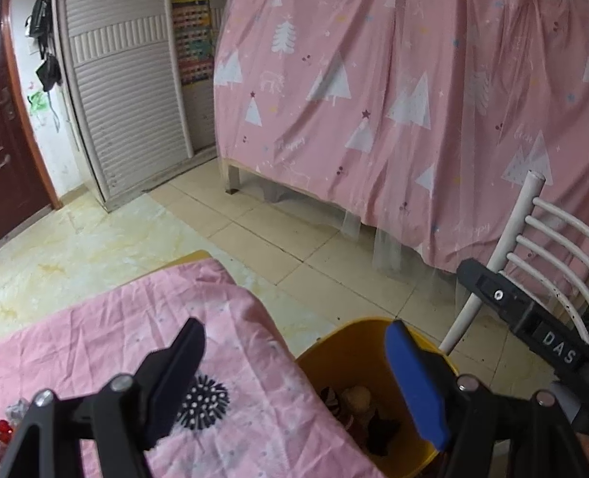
> How much distance separates the camera from the pink-covered table located at (242, 438)? (Unit: millimetres) No need to be exact.
Maybe 180 mm.
> how far apart the pink-covered table located at (242, 438) and the pale crumpled ball located at (356, 398)
(Unit: millimetres) No need to be exact.
That's roughly 348 mm.
> Can you see whether the shuttered cupboard located at (122, 88) or the pink curtain located at (435, 93) is farther from the camera?
The shuttered cupboard is further.
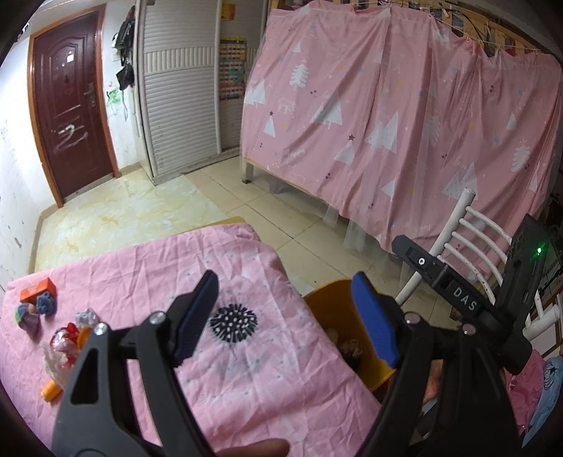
> How much distance separates the camera from the point at (154, 261)? (Unit: millimetres) No need to be exact.
Maybe 261 mm.
> how far apart the creased pink cotton-like bedsheet located at (148, 278) and the point at (263, 179)
(Unit: millimetres) No need to be exact.
That's roughly 1745 mm.
> Can you see whether the round yellow bin located at (331, 309) or the pale floor tiles located at (141, 211) is farther from the camera?
The pale floor tiles are further.
